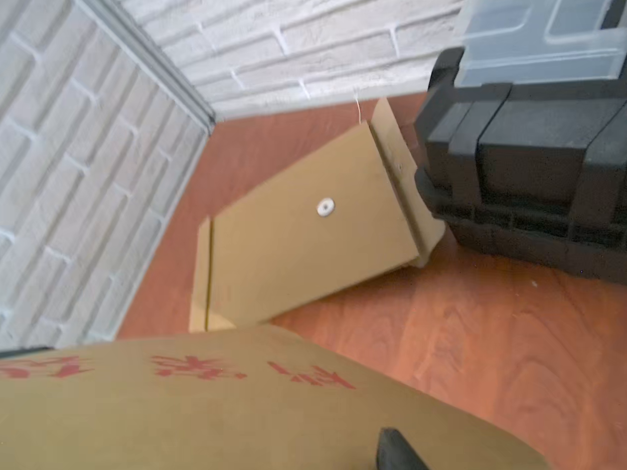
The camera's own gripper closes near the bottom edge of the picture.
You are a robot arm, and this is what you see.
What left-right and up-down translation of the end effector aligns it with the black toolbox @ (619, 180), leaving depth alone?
16.9 cm to the right and 4.5 cm up
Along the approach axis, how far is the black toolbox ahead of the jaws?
10.9 cm
